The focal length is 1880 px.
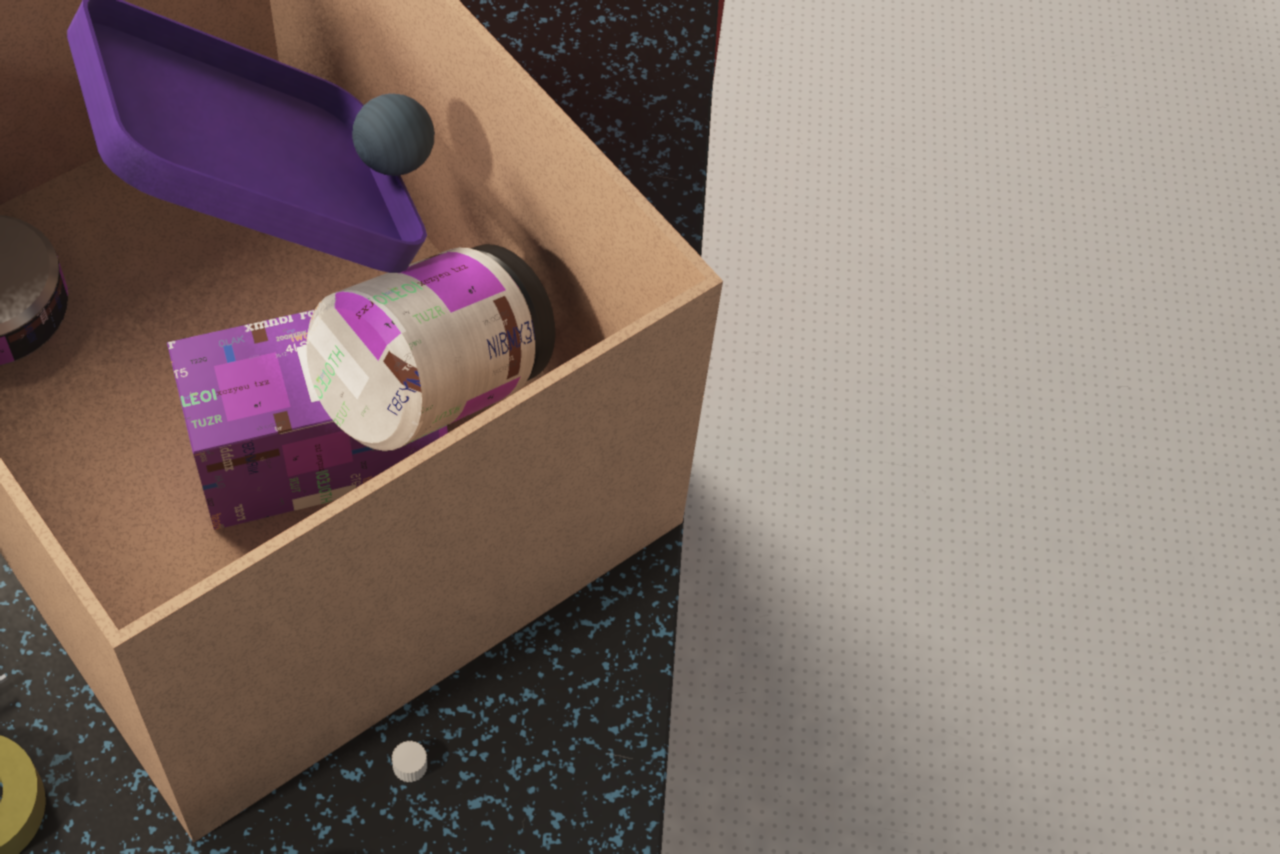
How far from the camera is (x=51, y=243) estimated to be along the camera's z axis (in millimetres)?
1080

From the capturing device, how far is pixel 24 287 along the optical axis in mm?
1020

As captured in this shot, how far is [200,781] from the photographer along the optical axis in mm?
858

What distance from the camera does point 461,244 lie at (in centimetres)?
105.7

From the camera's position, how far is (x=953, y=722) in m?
1.78

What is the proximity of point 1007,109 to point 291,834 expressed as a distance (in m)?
1.52

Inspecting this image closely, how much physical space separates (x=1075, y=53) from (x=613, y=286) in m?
1.48

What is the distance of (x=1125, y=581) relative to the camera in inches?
73.63

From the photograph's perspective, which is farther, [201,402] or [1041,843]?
[1041,843]

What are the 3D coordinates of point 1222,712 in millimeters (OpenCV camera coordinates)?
(557, 273, 1802)

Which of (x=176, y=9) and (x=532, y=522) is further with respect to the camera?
(x=176, y=9)

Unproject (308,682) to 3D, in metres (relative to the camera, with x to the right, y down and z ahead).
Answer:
(-0.150, 0.116, 0.854)

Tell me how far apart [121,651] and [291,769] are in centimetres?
21.1

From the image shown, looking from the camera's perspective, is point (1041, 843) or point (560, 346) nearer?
point (560, 346)

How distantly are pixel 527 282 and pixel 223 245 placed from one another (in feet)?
0.83

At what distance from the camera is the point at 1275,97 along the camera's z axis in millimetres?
2224

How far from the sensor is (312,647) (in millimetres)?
830
